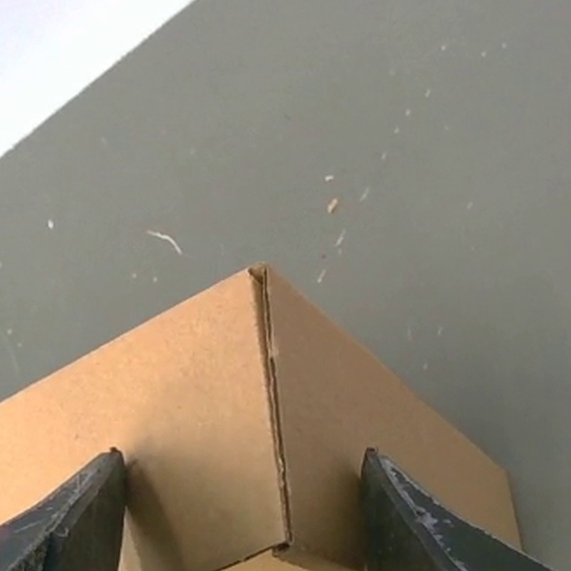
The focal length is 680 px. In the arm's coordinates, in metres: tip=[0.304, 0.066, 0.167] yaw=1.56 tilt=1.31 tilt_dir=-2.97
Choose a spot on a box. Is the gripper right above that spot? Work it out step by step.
Box: at (243, 410)
Spot straight below the gripper: (248, 468)
Error right in the picture: about 0.010 m
Error up in the picture: about 0.007 m
Picture right, in the arm's axes = (cos(yaw), sin(yaw)) = (cos(1.56), sin(1.56)) = (0.011, 1.000)
Picture up, in the arm's axes = (-sin(yaw), cos(yaw)) = (-1.000, 0.011)
Move = error right * picture right + error up * picture up = 0.010 * (0.011, 1.000) + 0.007 * (-1.000, 0.011) = (-0.007, 0.010) m
Goal = tip + move = (0.304, 0.066) + (-0.007, 0.010) = (0.297, 0.076) m
Distance to move = sqrt((-0.007)^2 + 0.010^2) = 0.012 m
Lined up (within 0.02 m)? 0.012 < 0.02, so yes
